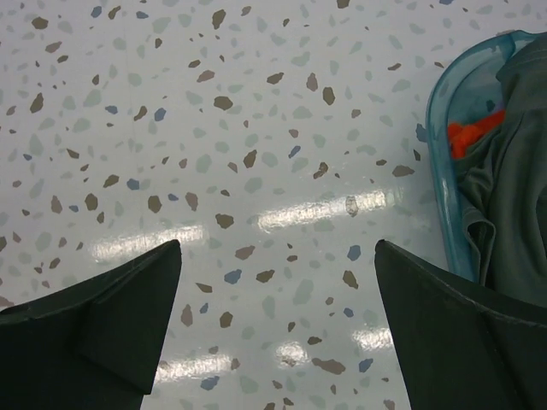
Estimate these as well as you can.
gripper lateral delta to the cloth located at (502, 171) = 15.5 centimetres to the right
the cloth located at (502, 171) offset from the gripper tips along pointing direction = 8.7 centimetres
